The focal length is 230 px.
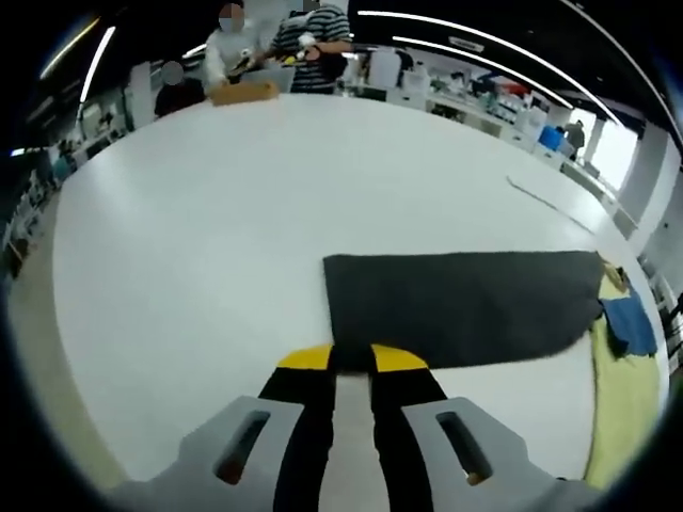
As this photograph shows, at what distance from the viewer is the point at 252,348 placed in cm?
11.9

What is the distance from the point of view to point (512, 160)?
507 mm

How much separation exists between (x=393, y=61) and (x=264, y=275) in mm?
2418

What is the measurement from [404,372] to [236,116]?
30.24 inches

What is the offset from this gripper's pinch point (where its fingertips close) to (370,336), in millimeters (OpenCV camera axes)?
(14, 1, 6)

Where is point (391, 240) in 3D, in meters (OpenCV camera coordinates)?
(0.035, -0.009, 0.198)

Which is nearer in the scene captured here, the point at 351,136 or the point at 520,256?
the point at 520,256

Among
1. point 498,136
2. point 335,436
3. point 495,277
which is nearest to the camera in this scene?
point 335,436

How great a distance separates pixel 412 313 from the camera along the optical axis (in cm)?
14.4

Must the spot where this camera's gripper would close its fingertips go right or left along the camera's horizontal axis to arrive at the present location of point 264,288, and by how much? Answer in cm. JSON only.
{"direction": "left", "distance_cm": 5.9}

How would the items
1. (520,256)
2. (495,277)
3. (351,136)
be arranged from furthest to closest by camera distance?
(351,136)
(520,256)
(495,277)

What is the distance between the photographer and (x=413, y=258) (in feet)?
0.60

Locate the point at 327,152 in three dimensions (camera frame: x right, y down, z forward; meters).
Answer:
(-0.039, -0.157, 0.334)

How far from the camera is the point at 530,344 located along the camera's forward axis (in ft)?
0.41

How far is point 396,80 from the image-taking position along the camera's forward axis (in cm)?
174.6

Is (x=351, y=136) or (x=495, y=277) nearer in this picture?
(x=495, y=277)

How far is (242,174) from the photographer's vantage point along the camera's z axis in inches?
10.49

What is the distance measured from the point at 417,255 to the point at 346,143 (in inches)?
10.83

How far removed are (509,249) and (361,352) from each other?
20.0 centimetres

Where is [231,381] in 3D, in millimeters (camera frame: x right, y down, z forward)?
(-69, 75, 101)

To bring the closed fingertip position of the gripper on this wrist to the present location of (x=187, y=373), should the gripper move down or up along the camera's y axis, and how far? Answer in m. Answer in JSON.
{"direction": "down", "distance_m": 0.025}

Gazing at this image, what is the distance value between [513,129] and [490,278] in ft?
7.72

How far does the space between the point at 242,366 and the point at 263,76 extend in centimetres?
141.4

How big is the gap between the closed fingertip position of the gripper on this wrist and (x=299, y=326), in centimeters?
3.1

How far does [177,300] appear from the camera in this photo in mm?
131

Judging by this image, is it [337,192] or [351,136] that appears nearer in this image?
[337,192]

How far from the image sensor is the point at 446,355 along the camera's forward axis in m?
0.12
